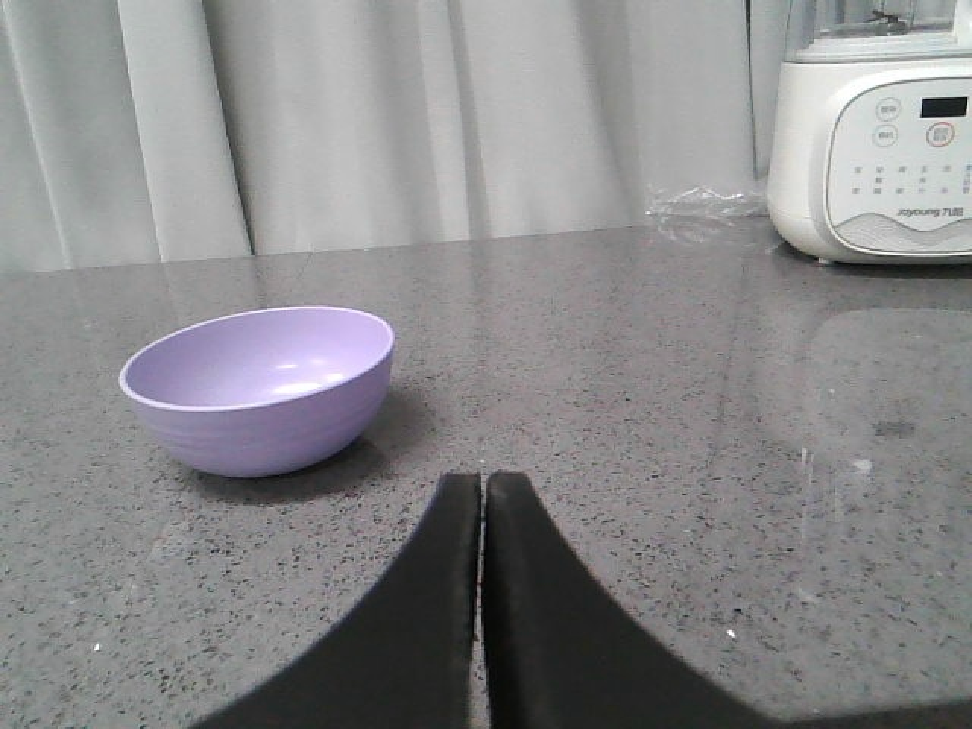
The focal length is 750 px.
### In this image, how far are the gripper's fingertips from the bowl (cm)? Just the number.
23.0

